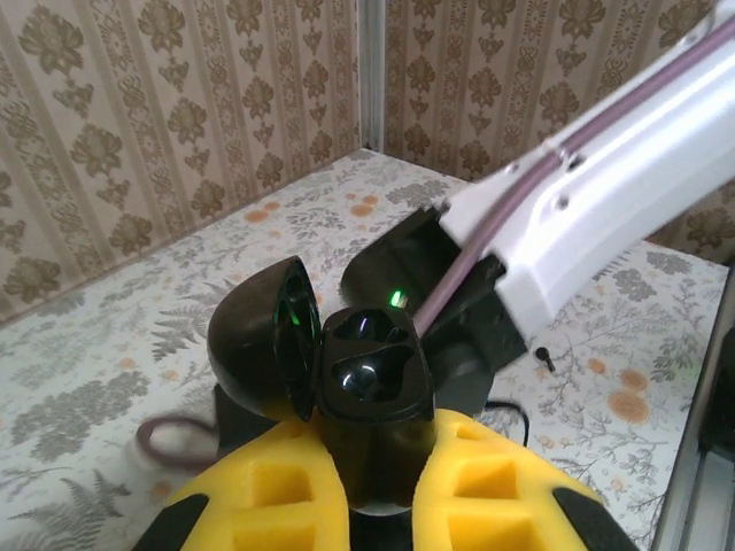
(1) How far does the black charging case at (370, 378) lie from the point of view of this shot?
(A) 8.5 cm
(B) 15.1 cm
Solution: A
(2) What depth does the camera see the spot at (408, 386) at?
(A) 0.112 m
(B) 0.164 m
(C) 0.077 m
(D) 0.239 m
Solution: C
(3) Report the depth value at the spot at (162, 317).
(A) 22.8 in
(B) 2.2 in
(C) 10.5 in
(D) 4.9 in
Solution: A
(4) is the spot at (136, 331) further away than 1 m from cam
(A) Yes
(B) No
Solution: B
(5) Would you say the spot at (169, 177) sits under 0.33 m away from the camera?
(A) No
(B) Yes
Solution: A
